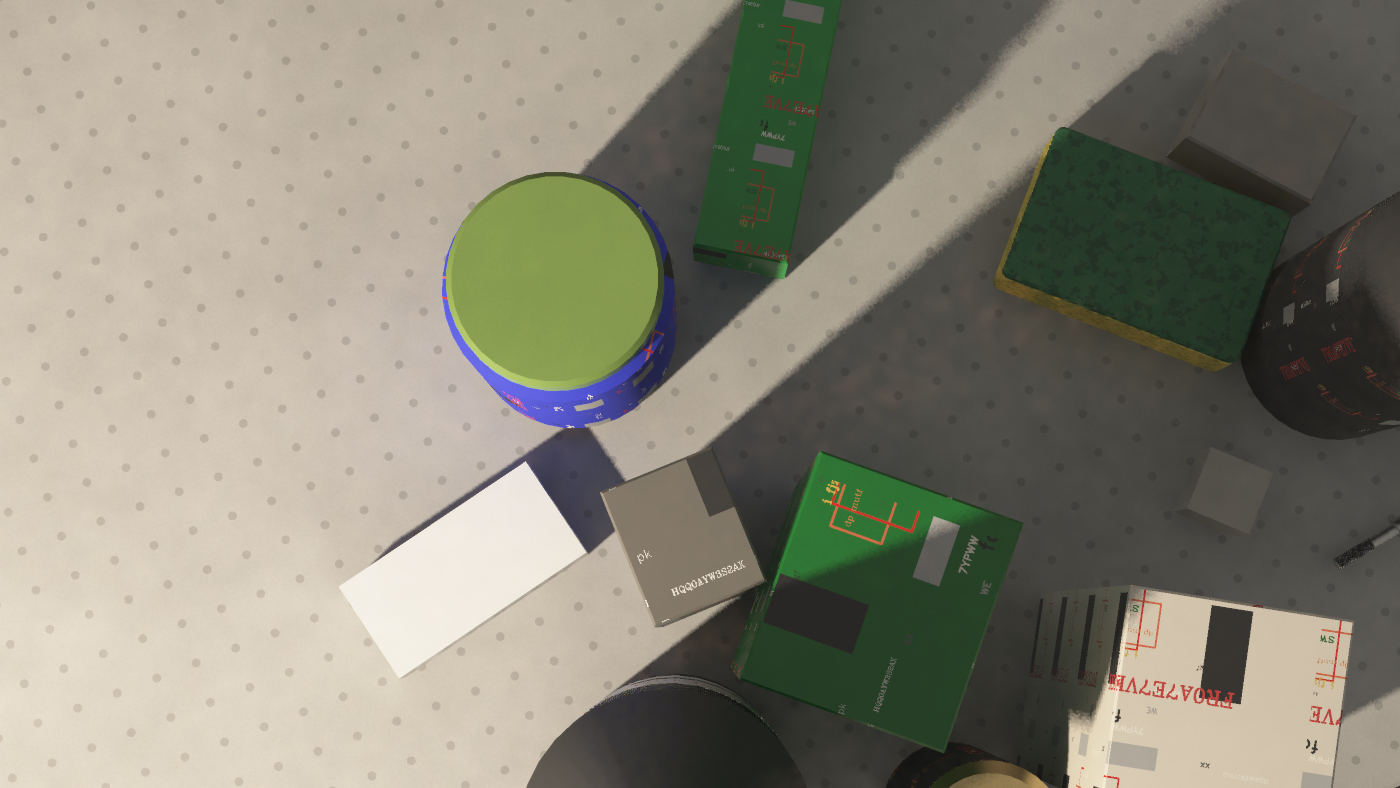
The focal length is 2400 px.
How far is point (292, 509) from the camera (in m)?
0.944
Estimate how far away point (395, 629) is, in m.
0.917
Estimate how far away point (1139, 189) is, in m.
0.919
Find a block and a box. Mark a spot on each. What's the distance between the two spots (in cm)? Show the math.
Block: at (463, 570), depth: about 91.9 cm
Box: at (683, 537), depth: about 74.4 cm
Gap in the image plane: about 8.8 cm
Depth gap = 91.9 - 74.4 = 17.5 cm
Straight-line distance = sqrt(gap in the image plane^2 + depth gap^2) = sqrt(8.8^2 + 17.5^2) = 19.6 cm
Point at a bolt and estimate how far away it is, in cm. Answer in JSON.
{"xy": [1369, 544], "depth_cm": 93.7}
